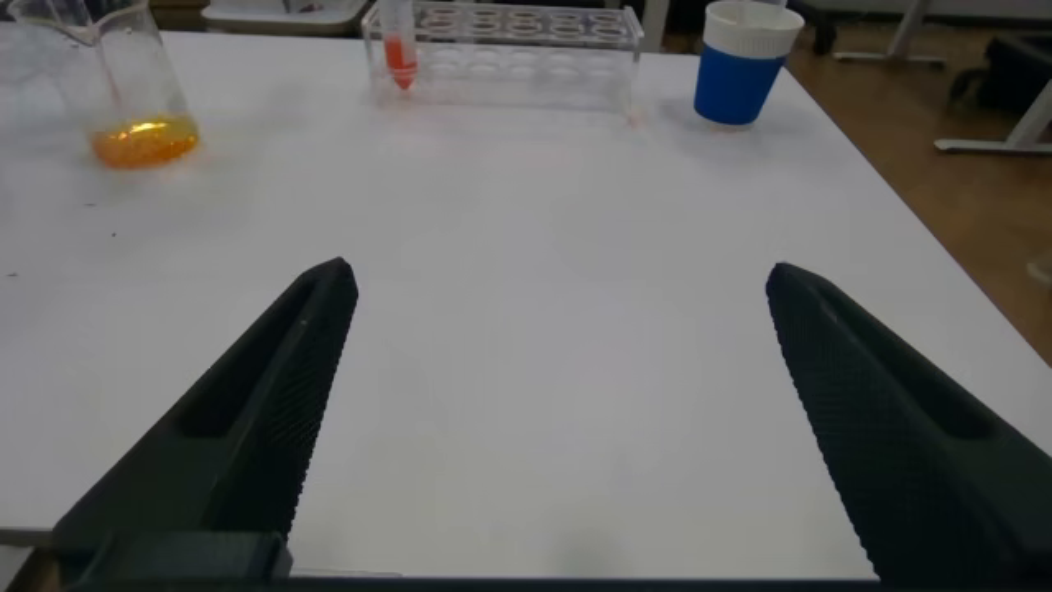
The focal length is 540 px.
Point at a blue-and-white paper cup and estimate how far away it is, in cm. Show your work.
Location: (743, 43)
Edges: (702, 58), (778, 69)
Size in the image = √((778 - 702)² + (69 - 58)²) = 77 px
True size ≈ 6.3 cm
Distance from the camera = focal length × true size / size in the image = 540 × 6.3 / 77 = 44.2 cm
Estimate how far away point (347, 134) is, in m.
0.461
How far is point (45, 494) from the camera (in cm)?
22.5
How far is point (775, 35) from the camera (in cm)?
42.3
